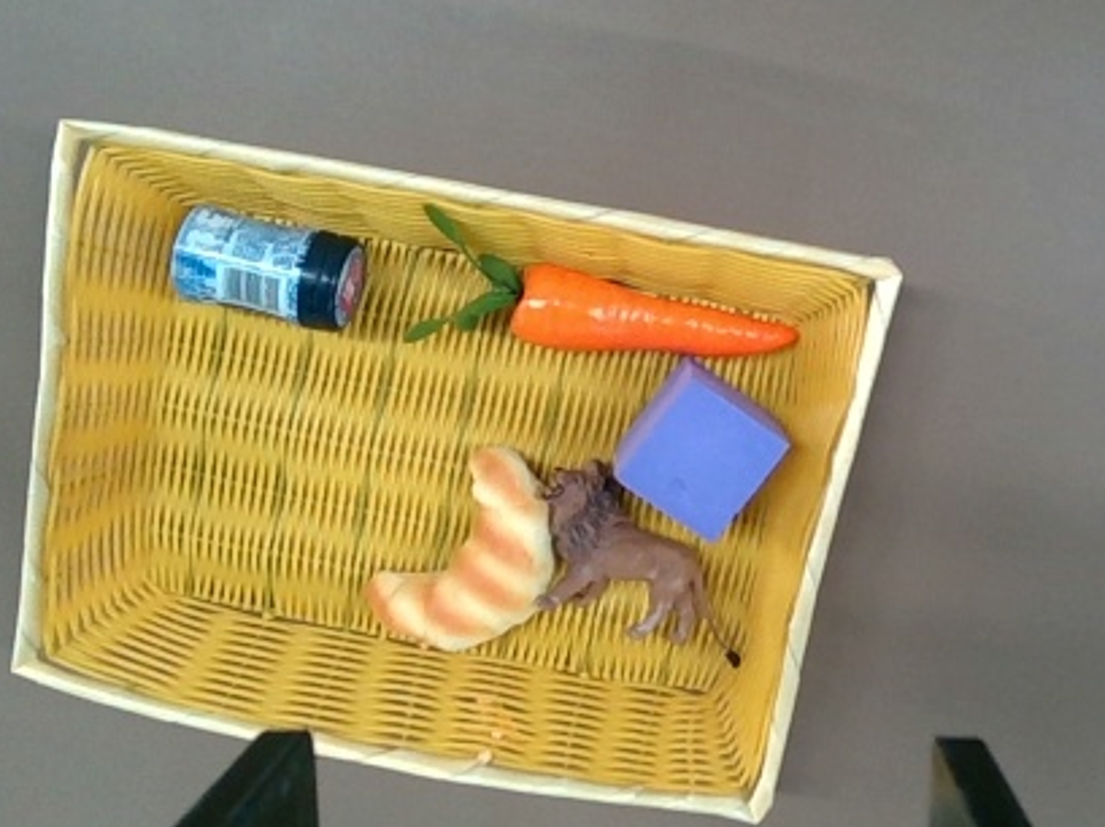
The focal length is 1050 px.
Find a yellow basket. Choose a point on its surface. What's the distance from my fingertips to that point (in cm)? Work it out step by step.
Where the fingertips would meet: pixel (635, 760), depth: about 16.4 cm
Yellow basket: pixel (230, 463), depth: about 56.1 cm
Ahead = object depth - fingertip depth = 56.1 - 16.4 = 39.7 cm
Right of the fingertips: about -24.4 cm
Down from the fingertips: about -1.5 cm
Distance = sqrt(ahead^2 + right^2 + down^2) = sqrt(39.7^2 + (-24.4)^2 + (-1.5)^2) = 46.6 cm
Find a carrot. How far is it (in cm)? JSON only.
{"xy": [574, 309], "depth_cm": 51.9}
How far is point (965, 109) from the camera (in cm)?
54.0
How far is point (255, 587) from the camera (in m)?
0.573
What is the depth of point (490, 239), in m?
0.516
